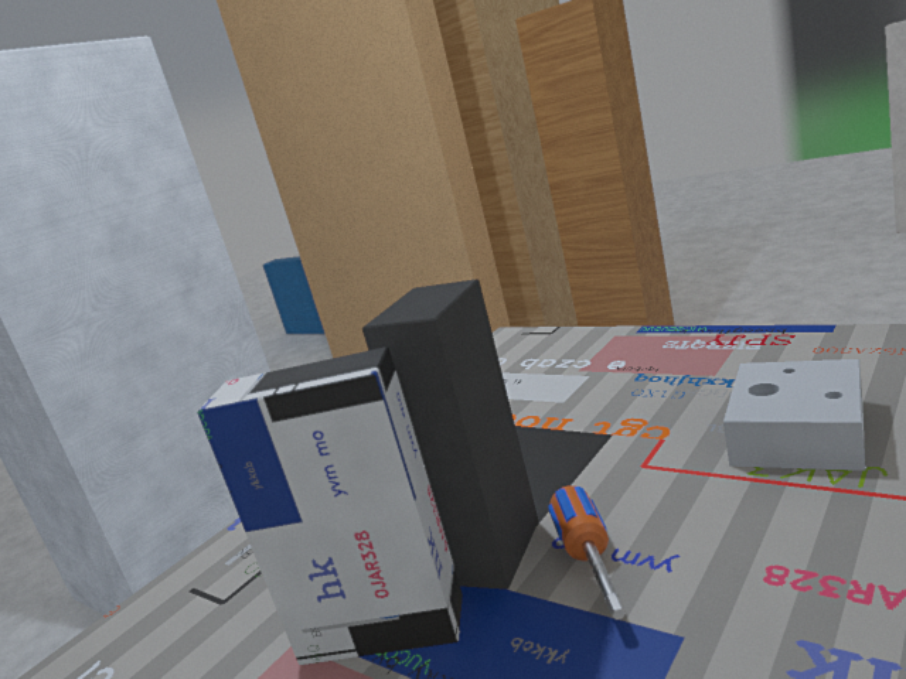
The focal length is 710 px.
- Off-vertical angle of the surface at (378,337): 0 deg
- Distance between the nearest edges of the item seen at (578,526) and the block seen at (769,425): 8 centimeters
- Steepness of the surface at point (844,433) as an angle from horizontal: 90 deg
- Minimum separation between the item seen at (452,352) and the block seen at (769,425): 11 centimeters
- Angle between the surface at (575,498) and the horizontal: 8 deg
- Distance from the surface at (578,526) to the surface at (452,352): 11 centimeters
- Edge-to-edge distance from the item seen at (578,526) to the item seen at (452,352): 1 centimeter
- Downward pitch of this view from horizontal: 18 deg
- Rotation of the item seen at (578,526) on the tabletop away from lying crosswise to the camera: 86 deg
